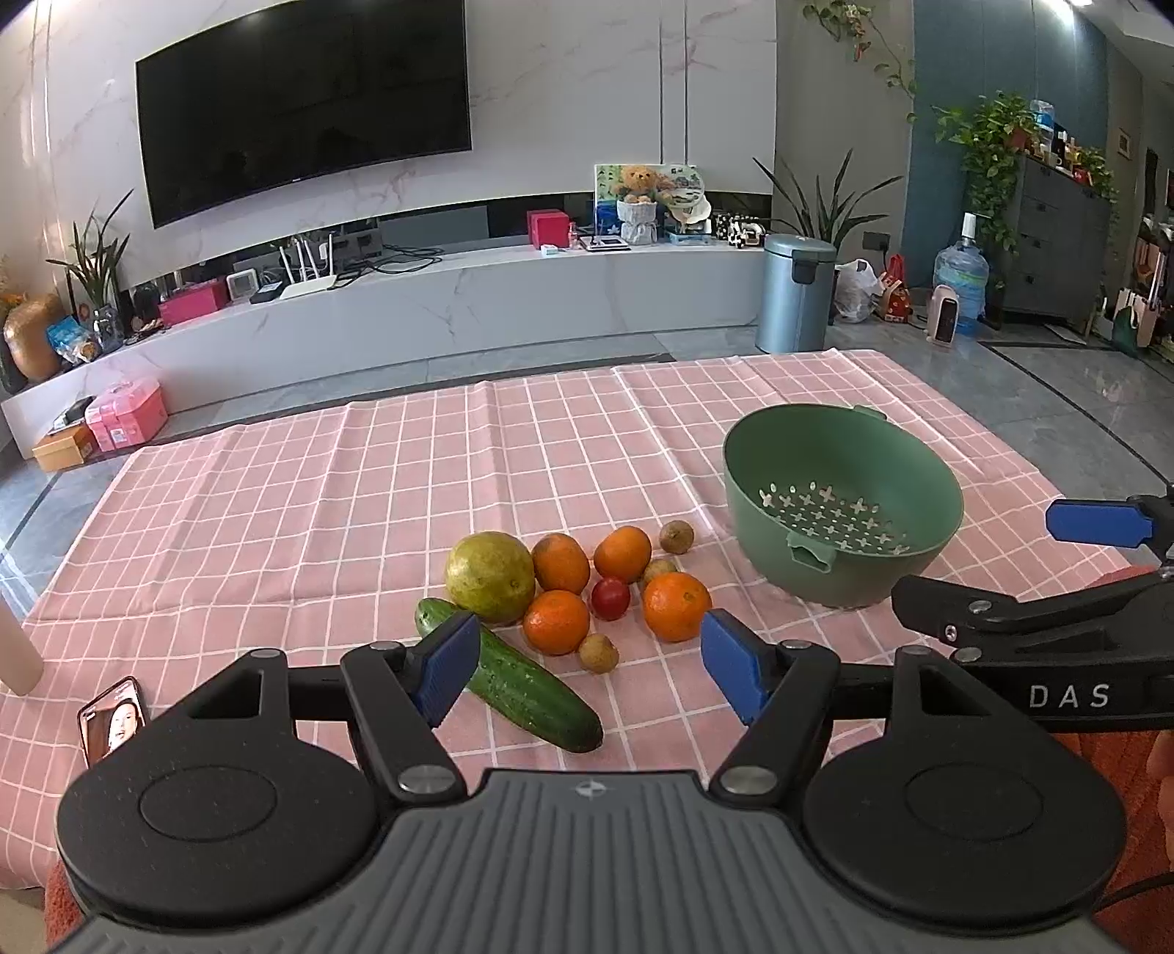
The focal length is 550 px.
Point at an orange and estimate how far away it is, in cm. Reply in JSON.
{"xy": [679, 601], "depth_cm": 33.9}
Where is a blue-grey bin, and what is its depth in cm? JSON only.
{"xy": [800, 266], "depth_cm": 149.4}
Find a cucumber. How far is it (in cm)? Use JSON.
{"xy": [511, 684], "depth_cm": 29.3}
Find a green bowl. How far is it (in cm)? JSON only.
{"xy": [841, 505], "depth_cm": 46.0}
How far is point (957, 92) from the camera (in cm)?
160.5
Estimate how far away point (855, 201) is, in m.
1.893
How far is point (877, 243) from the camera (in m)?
2.083
